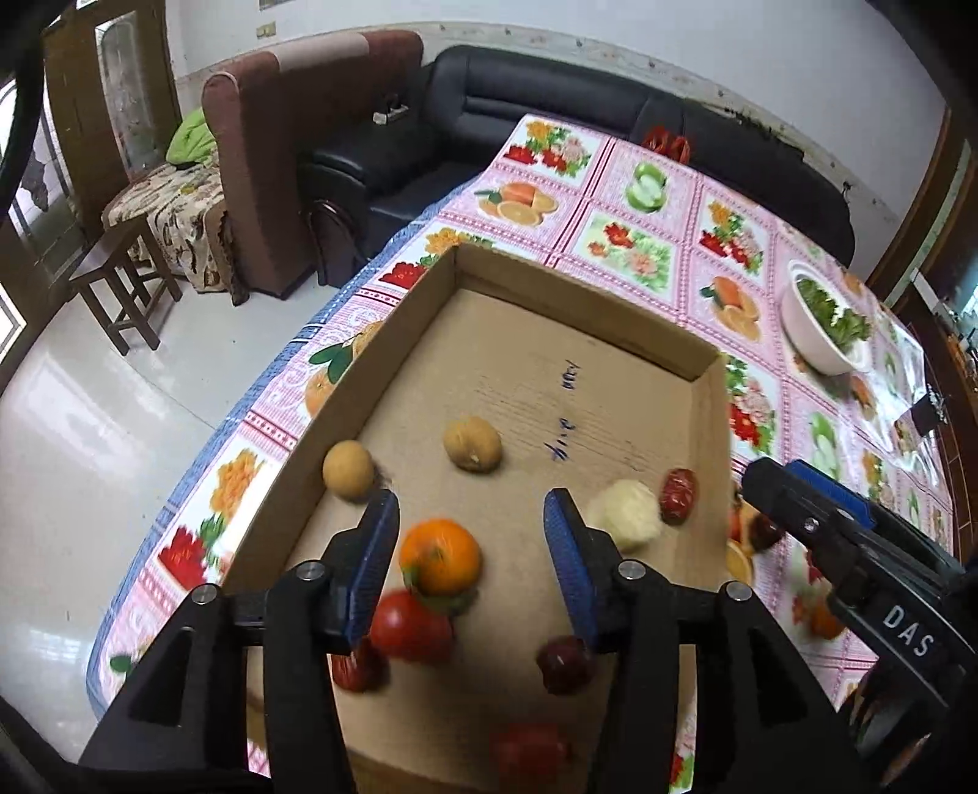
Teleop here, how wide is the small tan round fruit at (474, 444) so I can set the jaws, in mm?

28 millimeters

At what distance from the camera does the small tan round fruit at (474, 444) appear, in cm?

17.9 centimeters

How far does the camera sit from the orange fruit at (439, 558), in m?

0.141 meters

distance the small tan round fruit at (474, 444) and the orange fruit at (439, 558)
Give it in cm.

5.8 centimeters

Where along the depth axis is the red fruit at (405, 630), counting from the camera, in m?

0.125 meters

